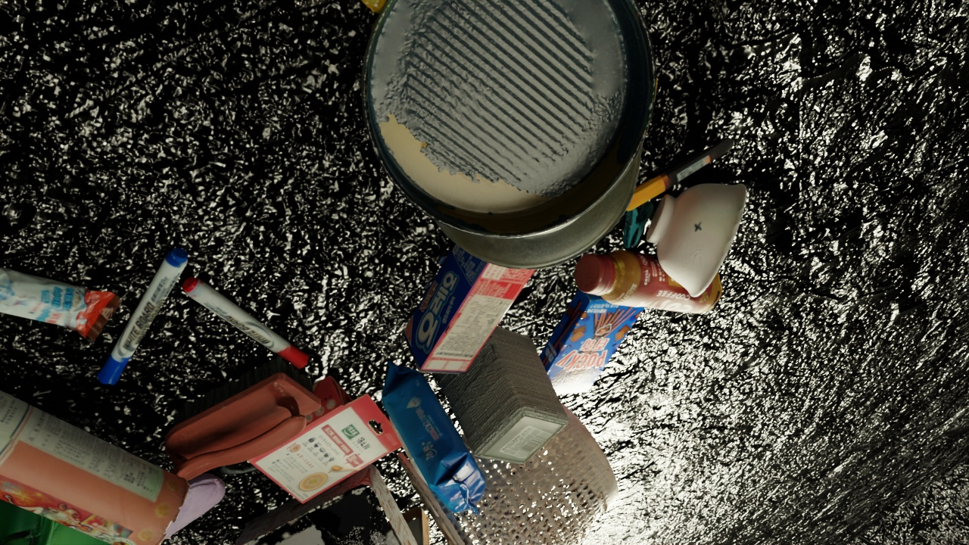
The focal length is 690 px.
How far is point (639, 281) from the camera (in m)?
0.703
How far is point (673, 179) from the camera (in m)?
0.660
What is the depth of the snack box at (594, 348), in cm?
79.5
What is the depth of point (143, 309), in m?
0.542
